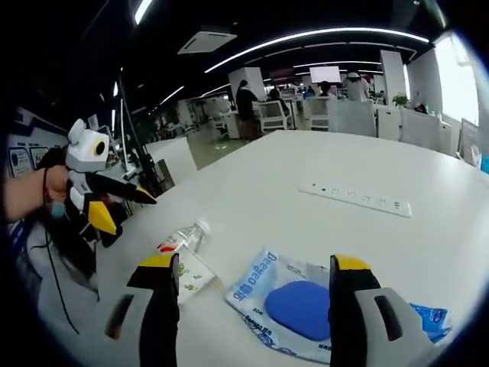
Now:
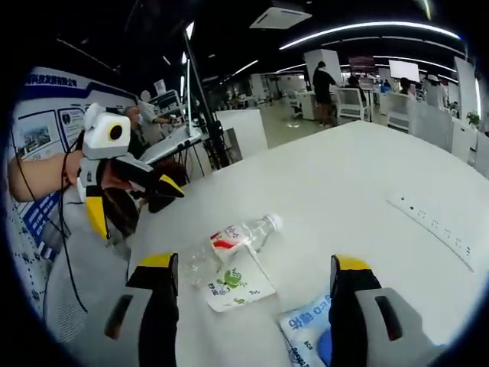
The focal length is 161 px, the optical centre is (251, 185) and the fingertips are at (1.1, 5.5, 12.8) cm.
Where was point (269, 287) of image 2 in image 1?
[210, 273]
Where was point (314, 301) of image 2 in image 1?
[246, 274]
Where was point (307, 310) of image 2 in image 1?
[243, 282]
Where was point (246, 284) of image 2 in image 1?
[189, 270]
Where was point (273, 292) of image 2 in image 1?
[213, 276]
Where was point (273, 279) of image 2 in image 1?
[213, 268]
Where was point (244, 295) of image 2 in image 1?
[191, 281]
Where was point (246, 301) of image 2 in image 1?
[195, 287]
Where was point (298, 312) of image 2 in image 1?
[237, 286]
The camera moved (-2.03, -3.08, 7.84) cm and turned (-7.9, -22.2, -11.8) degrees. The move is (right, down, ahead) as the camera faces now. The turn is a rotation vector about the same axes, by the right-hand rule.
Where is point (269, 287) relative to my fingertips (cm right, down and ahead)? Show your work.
Same point in image 1: (210, 273)
Lens distortion: too large to triangulate
Estimated depth ≈ 16.2 cm
Right of the camera ≈ 2.1 cm
Down from the camera ≈ 12.0 cm
From the fingertips = (right, down, depth) - fingertips = (2.1, 12.0, 16.2) - (1.1, 5.5, 12.8) = (1.0, 6.5, 3.4) cm
Between the fingers? no
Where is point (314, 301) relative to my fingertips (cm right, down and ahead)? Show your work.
Same point in image 1: (246, 274)
Lens distortion: too large to triangulate
Estimated depth ≈ 14.4 cm
Right of the camera ≈ 7.4 cm
Down from the camera ≈ 13.7 cm
From the fingertips = (right, down, depth) - fingertips = (7.4, 13.7, 14.4) - (1.1, 5.5, 12.8) = (6.3, 8.2, 1.6) cm
Between the fingers? no
